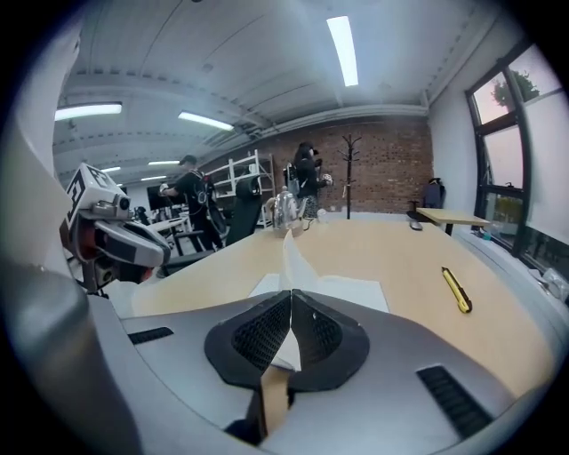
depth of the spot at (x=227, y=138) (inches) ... 132.8
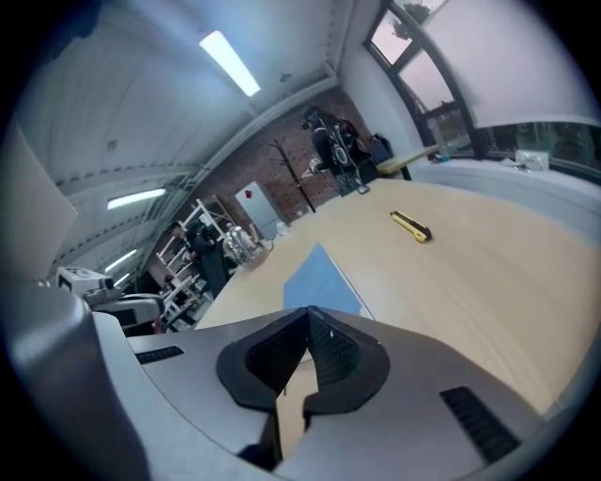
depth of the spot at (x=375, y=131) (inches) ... 93.2
